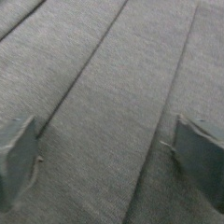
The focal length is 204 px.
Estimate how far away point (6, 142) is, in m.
0.064
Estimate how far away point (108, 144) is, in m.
0.104
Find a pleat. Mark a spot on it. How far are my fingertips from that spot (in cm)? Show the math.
Where the fingertips would meet: at (102, 123), depth ≈ 11.2 cm
Pleat: at (99, 93), depth ≈ 11.9 cm
Ahead = object depth − fingertip depth = 11.9 − 11.2 = 0.7 cm
Right of the fingertips ≈ -0.1 cm
Down from the fingertips ≈ -1.7 cm
Straight-line distance = √(ahead² + right² + down²) = √(0.7² + (-0.1)² + (-1.7)²) = 1.8 cm
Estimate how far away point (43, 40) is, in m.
0.136
